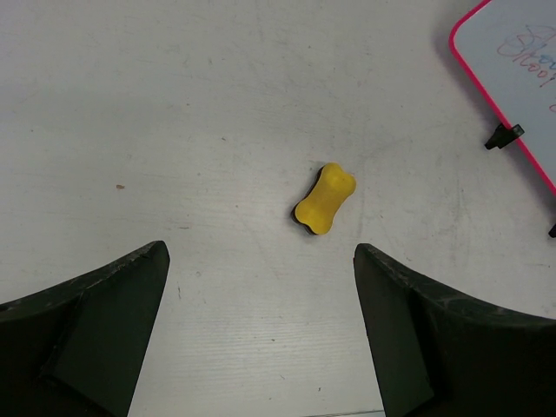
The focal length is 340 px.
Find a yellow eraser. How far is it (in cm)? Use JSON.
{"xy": [315, 210], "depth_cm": 33.2}
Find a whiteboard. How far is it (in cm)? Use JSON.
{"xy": [502, 43], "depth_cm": 37.7}
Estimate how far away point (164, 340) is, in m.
0.30
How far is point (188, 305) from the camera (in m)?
0.31
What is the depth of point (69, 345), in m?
0.08
